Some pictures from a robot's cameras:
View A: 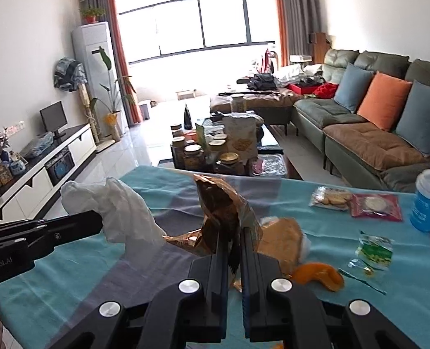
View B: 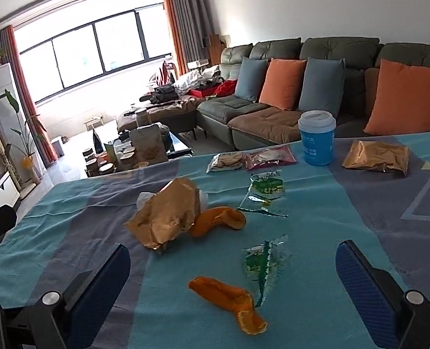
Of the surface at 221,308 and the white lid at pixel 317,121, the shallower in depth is the surface at 221,308.
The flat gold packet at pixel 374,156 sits 33.6 cm from the camera.
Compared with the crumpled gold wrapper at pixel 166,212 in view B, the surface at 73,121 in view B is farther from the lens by 424.0 cm.
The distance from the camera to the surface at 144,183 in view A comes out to 50.5 cm.
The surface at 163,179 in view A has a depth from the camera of 50.9 cm.
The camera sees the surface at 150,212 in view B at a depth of 31.7 cm.
